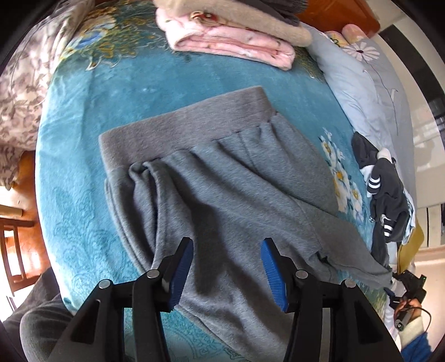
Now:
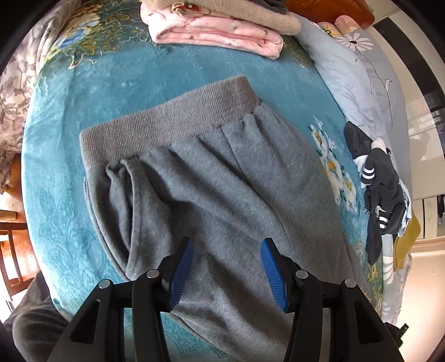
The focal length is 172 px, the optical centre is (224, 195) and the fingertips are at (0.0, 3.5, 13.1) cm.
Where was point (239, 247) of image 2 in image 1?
[255, 251]
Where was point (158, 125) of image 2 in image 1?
[179, 128]
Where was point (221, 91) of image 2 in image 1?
[241, 99]
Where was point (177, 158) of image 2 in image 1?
[199, 160]
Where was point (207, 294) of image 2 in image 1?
[226, 295]
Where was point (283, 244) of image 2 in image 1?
[298, 248]
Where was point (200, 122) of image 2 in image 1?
[220, 127]
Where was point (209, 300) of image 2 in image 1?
[229, 301]
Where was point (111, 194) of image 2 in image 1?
[136, 196]
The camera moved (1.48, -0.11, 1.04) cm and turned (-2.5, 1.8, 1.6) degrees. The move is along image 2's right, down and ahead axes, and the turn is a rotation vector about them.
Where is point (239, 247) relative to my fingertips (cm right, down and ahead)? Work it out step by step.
In image 1: (255, 251)
Lens distortion: too large to triangulate
Depth by eye ≈ 16.8 cm
Right of the camera = (x − centre x) × depth / focal length = (239 − 224) × 16.8 / 172 = 1.5 cm
Down from the camera = (y − centre y) × depth / focal length = (247 − 195) × 16.8 / 172 = 5.1 cm
From the fingertips = (right, down, depth) − fingertips = (1.5, 5.1, 16.8) − (0.0, 3.5, 13.1) = (1.5, 1.6, 3.7) cm
Between the fingers? no
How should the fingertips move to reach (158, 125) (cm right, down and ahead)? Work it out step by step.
In image 1: (179, 128)
Lens distortion: too large to triangulate
Depth by eye ≈ 13.7 cm
Right of the camera ≈ -5.9 cm
Down from the camera ≈ -6.4 cm
From the fingertips = (right, down, depth) − fingertips = (-5.9, -6.4, 13.7) − (0.0, 3.5, 13.1) = (-5.9, -9.9, 0.6) cm
Between the fingers? no
